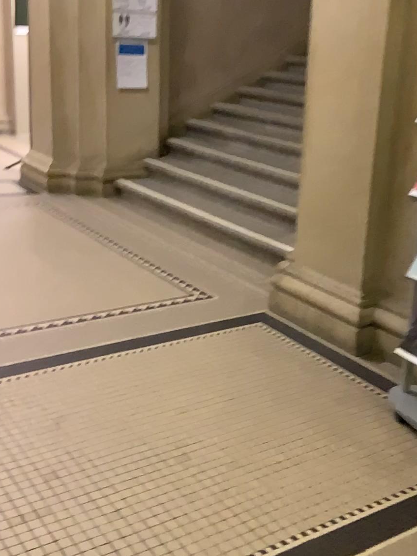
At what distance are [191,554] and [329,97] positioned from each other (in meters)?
2.31

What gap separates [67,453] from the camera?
9.23 ft

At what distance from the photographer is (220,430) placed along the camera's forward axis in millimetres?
3009

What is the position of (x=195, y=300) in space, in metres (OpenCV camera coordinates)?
(-0.07, 0.12, 4.35)

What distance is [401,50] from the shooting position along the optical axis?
339 cm

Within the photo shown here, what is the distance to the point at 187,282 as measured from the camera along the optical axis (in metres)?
4.62

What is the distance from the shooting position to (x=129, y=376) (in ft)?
11.3

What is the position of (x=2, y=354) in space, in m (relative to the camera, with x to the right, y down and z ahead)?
(-0.94, 0.35, 3.60)

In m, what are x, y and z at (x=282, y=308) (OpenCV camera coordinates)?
(0.40, 0.16, 4.19)

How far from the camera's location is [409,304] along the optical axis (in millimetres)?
3376

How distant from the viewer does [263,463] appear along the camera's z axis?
9.16 ft

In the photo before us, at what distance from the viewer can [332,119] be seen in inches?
147

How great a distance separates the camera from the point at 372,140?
3.55 meters
